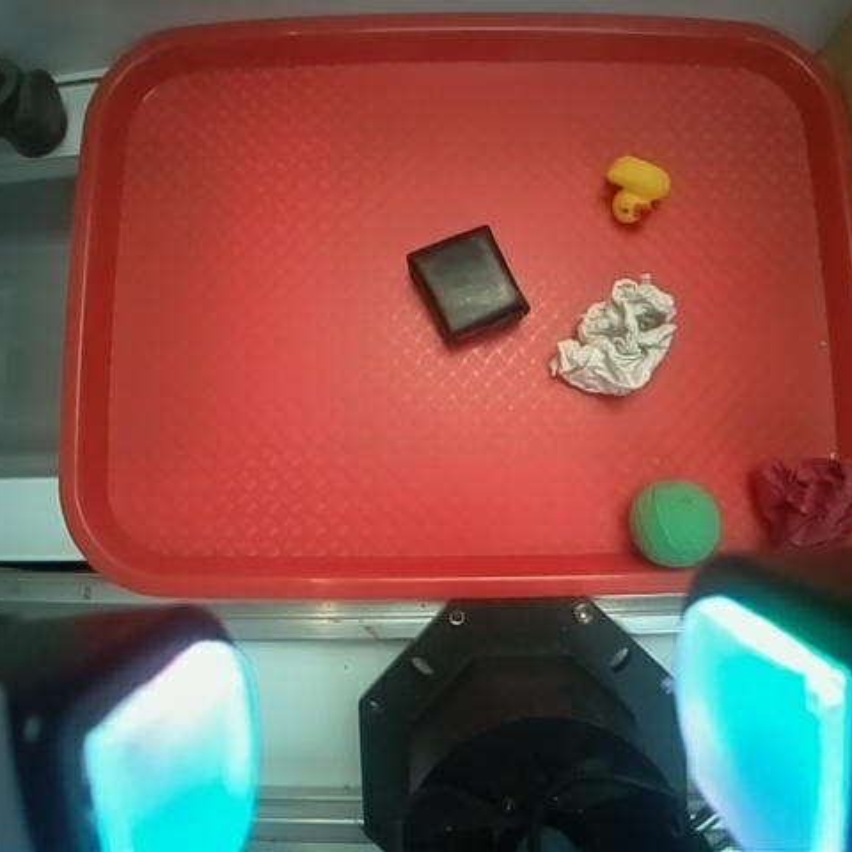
estimated depth of the red paper located at column 810, row 501 (inches) = 11.4
the green ball located at column 675, row 526 width across (inches) = 1.8
required jaw opening for the white paper wad located at column 618, row 336 (inches) = 2.6
depth reading for the black block located at column 467, row 283 (inches) = 11.5
